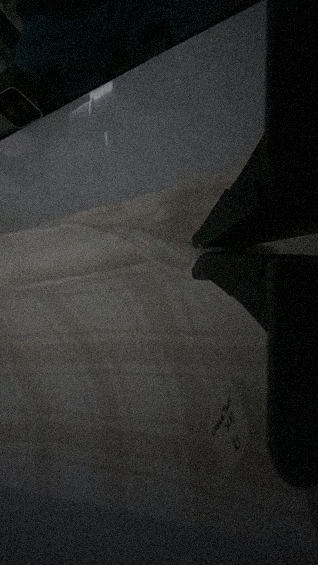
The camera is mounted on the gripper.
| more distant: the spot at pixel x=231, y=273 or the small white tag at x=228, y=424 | small white tag at x=228, y=424 |
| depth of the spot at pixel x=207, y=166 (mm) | 243 |
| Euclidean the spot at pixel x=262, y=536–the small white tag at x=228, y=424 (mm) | 74 |
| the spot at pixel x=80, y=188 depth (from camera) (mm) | 298 |
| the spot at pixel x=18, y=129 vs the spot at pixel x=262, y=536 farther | spot at pixel x=18, y=129 |
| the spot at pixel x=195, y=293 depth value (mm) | 225 |
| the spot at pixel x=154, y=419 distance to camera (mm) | 232 |
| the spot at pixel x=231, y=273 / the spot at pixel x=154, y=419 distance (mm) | 196 |
